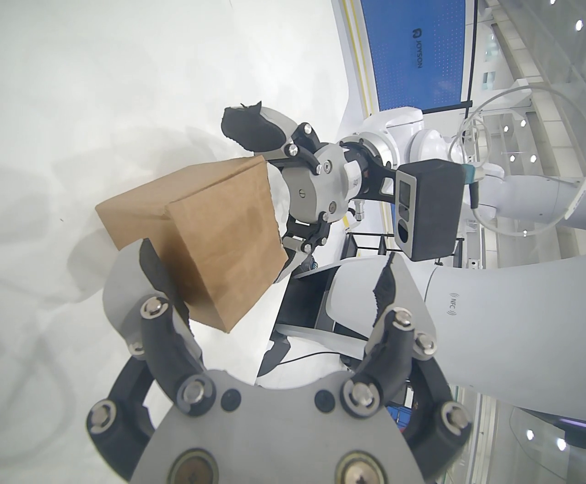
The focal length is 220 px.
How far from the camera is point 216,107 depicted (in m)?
0.203

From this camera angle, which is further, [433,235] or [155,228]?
[433,235]

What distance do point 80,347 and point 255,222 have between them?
133mm

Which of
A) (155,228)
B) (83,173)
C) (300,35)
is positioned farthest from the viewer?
(300,35)

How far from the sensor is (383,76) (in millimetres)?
2414

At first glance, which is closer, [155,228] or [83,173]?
[155,228]

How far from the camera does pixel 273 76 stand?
0.275 meters

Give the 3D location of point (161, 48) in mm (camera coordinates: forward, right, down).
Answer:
(153, -89, -147)

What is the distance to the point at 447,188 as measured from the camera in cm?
13.3

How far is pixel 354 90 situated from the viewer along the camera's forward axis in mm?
2448

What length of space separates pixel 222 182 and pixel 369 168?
0.570 feet

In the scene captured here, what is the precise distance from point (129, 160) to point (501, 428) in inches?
224.90

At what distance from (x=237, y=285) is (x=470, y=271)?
1.466 feet

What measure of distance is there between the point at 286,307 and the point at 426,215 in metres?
0.682

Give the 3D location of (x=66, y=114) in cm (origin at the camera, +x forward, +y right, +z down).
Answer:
(11.2, -12.0, -7.3)

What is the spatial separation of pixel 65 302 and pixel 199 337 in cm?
11.6

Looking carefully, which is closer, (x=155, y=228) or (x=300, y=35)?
(x=155, y=228)

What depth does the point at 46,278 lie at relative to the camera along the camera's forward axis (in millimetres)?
112

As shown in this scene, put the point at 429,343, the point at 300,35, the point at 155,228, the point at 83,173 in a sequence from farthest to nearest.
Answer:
the point at 300,35, the point at 83,173, the point at 155,228, the point at 429,343

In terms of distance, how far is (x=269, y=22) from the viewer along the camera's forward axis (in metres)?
0.256

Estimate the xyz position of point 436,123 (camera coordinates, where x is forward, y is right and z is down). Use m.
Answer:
(2.744, 2.048, -1.600)

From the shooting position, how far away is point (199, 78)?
0.604ft

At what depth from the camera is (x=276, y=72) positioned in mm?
279
